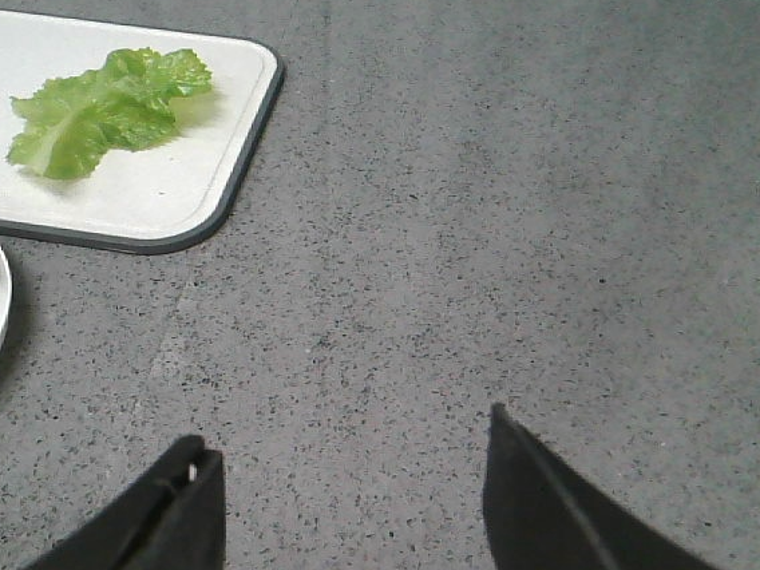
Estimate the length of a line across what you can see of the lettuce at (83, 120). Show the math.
Physical size ≈ 14.2 cm
Edges: (8, 153), (206, 67)
Size in the image = √((206 - 8)² + (153 - 67)²) = 216 px
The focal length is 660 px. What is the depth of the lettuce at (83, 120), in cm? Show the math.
Distance from the camera = focal length · physical size / size in the image = 660 · 14.2 / 216 = 43.4 cm
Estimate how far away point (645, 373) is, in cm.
34.2
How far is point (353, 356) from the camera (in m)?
0.341
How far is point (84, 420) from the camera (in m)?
0.310
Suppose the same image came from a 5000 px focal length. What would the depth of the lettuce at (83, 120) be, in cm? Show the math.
Distance from the camera = focal length · physical size / size in the image = 5000 · 14.2 / 216 = 328.7 cm
